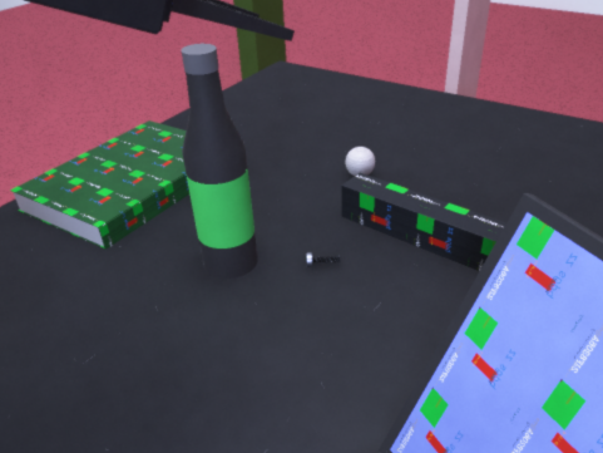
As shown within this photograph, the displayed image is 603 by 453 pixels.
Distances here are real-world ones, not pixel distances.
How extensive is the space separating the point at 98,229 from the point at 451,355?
438mm

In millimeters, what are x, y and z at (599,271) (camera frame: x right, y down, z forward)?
(157, 24, 291)

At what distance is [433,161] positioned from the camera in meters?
0.805

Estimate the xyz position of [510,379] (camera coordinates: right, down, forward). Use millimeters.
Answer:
(124, 91, 327)

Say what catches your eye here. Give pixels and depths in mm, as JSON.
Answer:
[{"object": "ball", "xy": [360, 161], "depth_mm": 749}, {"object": "bottle", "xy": [217, 171], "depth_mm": 535}, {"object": "box", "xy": [420, 220], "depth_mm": 618}, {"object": "book", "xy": [110, 186], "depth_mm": 718}]

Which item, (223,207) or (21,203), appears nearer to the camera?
(223,207)

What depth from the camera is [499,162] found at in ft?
2.605

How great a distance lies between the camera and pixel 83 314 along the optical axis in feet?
1.870

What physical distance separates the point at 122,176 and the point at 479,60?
1213 millimetres

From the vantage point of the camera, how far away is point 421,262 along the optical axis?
0.615 m

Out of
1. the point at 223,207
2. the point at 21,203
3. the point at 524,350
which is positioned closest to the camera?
the point at 524,350

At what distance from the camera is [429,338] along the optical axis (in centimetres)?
52.1

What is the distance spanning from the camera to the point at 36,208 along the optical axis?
27.94 inches

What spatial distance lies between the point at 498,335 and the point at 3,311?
485mm

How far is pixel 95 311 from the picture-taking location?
1.878 ft

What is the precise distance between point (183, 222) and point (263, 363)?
25.7cm

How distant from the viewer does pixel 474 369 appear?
0.350 meters
